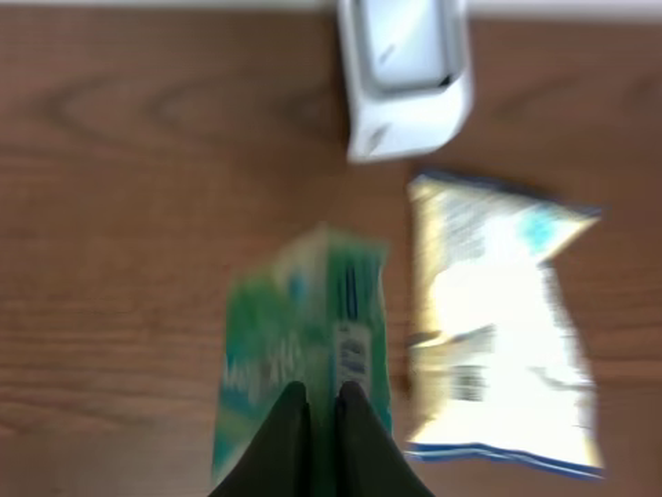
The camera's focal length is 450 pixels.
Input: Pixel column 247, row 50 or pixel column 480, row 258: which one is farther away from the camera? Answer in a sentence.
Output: Measured from the camera, the farther of pixel column 247, row 50 and pixel column 480, row 258 is pixel column 247, row 50.
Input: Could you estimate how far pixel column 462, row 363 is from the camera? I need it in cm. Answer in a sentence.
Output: In this image, the depth of pixel column 462, row 363 is roughly 31.7cm.
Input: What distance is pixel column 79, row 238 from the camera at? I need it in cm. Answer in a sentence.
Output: The z-distance from the camera to pixel column 79, row 238 is 34.5cm.
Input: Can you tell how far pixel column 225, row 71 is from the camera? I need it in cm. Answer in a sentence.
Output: From the lens, pixel column 225, row 71 is about 39.0cm away.
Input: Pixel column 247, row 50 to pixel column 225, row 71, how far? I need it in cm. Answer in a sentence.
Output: The real-world distance between pixel column 247, row 50 and pixel column 225, row 71 is approximately 2.9cm.
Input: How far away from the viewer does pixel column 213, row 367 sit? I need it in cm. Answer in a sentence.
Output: From where the picture was taken, pixel column 213, row 367 is about 33.9cm away.
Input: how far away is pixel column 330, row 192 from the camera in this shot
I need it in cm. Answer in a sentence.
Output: The depth of pixel column 330, row 192 is 38.0cm.
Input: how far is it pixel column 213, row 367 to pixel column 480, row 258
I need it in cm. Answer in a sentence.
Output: Pixel column 480, row 258 lies at a distance from pixel column 213, row 367 of about 22.0cm.
